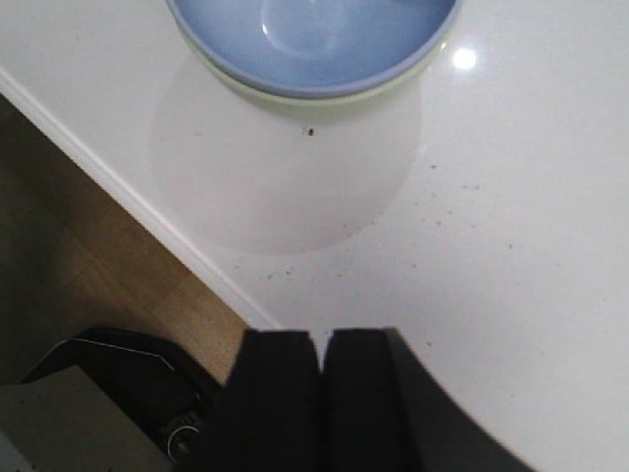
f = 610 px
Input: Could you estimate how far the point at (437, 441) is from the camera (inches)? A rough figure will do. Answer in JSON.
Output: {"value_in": 3}
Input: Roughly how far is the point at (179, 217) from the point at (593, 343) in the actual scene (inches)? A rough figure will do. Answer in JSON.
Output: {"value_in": 8}
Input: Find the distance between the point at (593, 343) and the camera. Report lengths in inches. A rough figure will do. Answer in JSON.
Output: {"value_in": 11}
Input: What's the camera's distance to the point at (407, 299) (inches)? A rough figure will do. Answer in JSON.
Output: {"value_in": 12}
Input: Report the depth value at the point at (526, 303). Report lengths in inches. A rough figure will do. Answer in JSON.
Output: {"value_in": 12}
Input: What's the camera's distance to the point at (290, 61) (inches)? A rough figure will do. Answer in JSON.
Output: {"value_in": 13}
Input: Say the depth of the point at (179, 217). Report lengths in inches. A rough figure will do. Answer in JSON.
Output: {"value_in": 12}
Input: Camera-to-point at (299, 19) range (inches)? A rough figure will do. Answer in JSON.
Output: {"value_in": 13}
